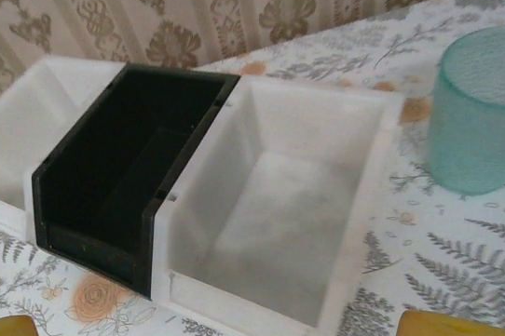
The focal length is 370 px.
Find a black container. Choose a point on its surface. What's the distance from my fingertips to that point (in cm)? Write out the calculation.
Where the fingertips would meet: pixel (217, 332), depth ≈ 9.3 cm
Black container: pixel (102, 185), depth ≈ 34.0 cm
Ahead = object depth - fingertip depth = 34.0 - 9.3 = 24.7 cm
Right of the fingertips ≈ -10.5 cm
Down from the fingertips ≈ -4.4 cm
Total distance = √(ahead² + right² + down²) = √(24.7² + (-10.5)² + (-4.4)²) = 27.2 cm
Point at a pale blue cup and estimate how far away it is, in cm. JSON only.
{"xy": [468, 131], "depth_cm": 22.1}
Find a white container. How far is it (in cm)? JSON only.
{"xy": [261, 221], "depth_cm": 29.9}
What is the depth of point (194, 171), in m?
0.245
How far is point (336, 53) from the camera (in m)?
0.401
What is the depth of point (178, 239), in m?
0.239
